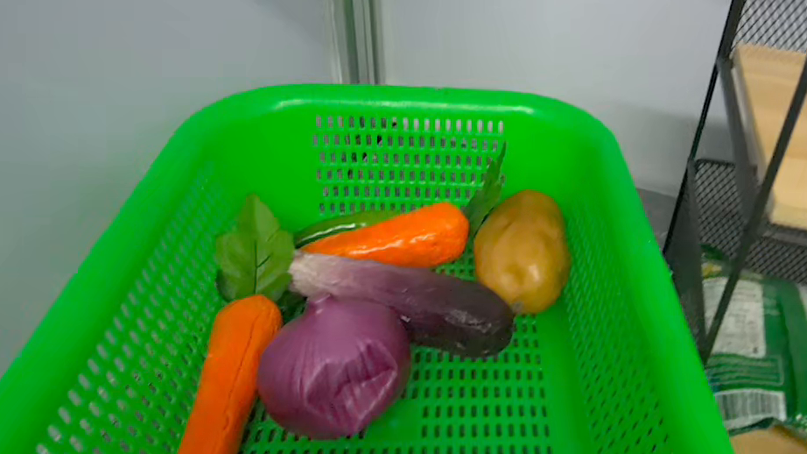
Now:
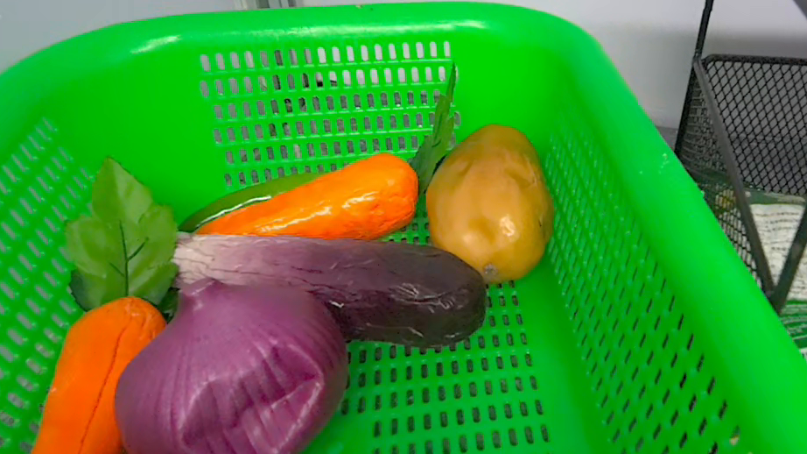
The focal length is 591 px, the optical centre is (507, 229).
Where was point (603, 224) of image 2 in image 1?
[603, 283]
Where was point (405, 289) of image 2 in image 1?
[455, 314]
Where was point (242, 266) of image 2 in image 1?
[338, 281]
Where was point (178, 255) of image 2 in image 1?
[293, 267]
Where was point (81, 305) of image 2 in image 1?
[223, 296]
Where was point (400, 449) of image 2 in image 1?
[441, 428]
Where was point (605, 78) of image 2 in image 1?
[617, 172]
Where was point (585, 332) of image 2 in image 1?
[583, 360]
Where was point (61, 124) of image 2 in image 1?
[218, 162]
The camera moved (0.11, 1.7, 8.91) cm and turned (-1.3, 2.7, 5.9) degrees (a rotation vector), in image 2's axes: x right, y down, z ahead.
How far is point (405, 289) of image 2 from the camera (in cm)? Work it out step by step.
Match in image 1: (455, 314)
Lens distortion: small
Without the rotation = (455, 314) rotated by (1.3, -2.7, -5.9) degrees = (435, 307)
Shift in x = 435 - 405 = 30 px
Pixels from centre = 435 - 507 = -72 px
Depth = (focal length * move right - pixels from centre * move ahead) / shift = (591 * 0.11 - (-72) * 8.91) / 30 = (65.01 - (-641.52)) / 30 = 706.53 / 30 = 23.6 cm
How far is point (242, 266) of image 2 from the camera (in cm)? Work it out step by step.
Match in image 1: (338, 281)
Lens distortion: small
Without the rotation = (338, 281) rotated by (1.3, -2.7, -5.9) degrees = (314, 287)
Shift in x = 314 - 242 = 72 px
Pixels from centre = 314 - 507 = -193 px
Depth = (focal length * move right - pixels from centre * move ahead) / shift = (591 * 0.11 - (-193) * 8.91) / 72 = (65.01 - (-1719.63)) / 72 = 1784.64 / 72 = 24.8 cm
